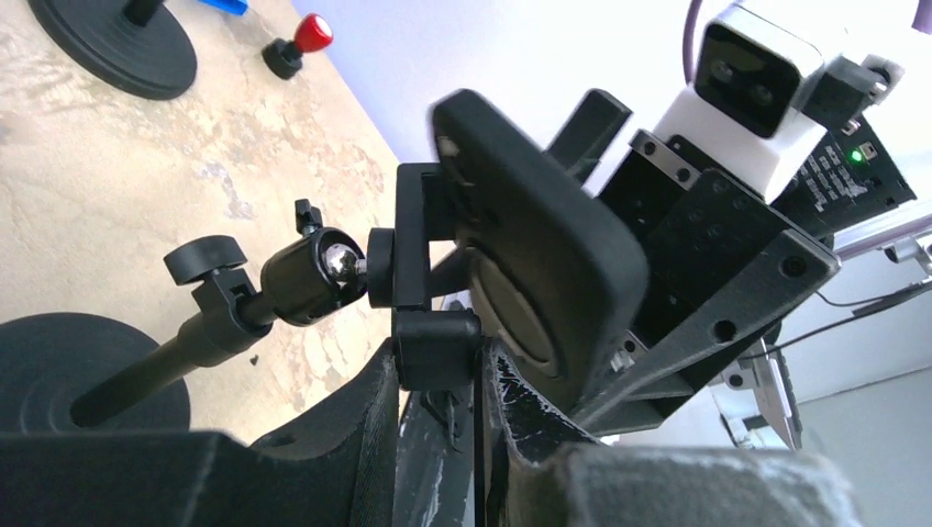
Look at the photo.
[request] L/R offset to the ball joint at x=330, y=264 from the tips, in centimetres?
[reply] Maybe 4.3 centimetres to the left.
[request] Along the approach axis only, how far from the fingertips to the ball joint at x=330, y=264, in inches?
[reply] It's 1.3 inches.
